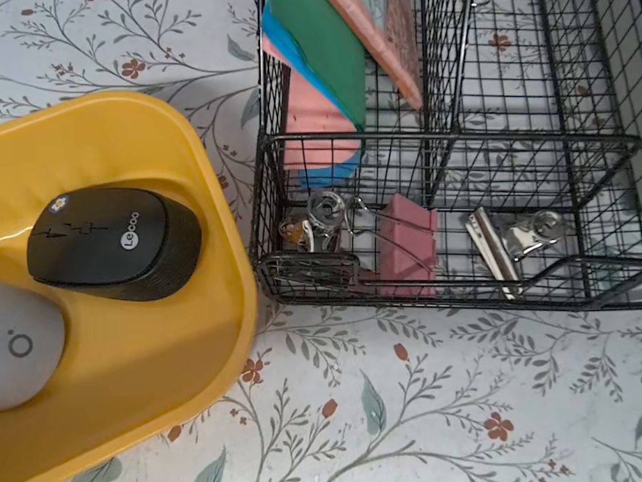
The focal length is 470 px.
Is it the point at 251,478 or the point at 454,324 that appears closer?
the point at 251,478

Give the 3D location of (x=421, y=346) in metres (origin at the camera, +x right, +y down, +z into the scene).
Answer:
(0.059, 0.058, 0.268)

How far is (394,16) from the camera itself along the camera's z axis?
11.86 inches

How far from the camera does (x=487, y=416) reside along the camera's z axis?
0.25 m

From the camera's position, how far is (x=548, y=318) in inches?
10.79

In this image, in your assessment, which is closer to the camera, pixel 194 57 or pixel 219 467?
pixel 219 467

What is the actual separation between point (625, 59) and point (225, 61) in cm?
26.7

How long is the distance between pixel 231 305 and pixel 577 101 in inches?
10.36

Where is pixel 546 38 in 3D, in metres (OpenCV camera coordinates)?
(0.161, -0.133, 0.342)

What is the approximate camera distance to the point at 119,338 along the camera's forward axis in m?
0.27

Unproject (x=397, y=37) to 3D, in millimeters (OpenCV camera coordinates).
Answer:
(48, -116, 300)

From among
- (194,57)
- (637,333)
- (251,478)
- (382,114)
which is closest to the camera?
(251,478)

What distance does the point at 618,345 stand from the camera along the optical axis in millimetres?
267

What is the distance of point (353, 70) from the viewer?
0.862ft

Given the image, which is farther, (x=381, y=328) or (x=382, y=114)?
(x=382, y=114)

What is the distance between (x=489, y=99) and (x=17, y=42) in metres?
0.34

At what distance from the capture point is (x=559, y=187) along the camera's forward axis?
0.30 meters

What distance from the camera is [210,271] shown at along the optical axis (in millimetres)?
282

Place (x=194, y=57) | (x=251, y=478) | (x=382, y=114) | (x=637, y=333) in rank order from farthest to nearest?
(x=194, y=57) → (x=382, y=114) → (x=637, y=333) → (x=251, y=478)

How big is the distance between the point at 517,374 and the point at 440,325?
50 millimetres

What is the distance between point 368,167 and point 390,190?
21 mm

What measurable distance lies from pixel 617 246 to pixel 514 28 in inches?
6.51

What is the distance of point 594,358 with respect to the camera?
264 millimetres
